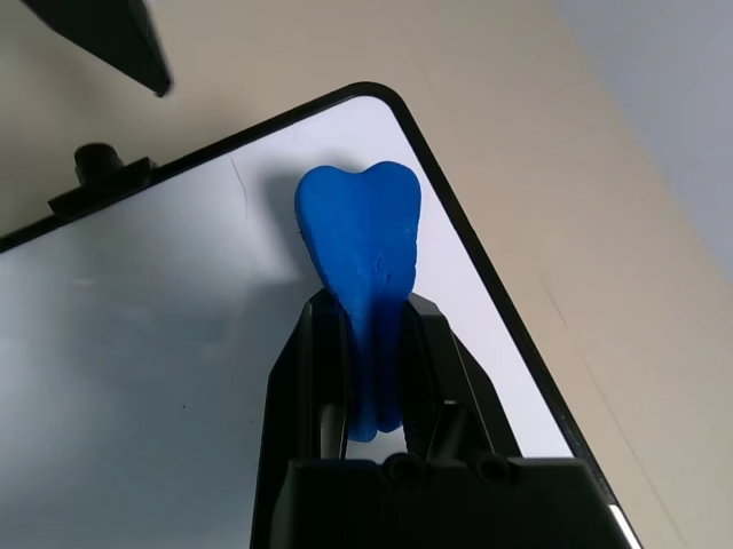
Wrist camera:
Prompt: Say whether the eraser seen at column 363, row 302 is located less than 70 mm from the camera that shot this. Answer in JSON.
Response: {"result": false}

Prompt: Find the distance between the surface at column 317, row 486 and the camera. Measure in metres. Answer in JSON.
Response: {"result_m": 0.060}

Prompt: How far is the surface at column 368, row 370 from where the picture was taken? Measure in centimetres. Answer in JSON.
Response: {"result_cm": 11.9}

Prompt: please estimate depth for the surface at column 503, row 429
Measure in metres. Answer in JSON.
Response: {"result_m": 0.081}

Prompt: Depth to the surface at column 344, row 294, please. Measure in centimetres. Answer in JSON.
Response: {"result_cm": 11.9}

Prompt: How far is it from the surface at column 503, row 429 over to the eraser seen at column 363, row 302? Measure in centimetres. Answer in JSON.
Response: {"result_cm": 5.1}

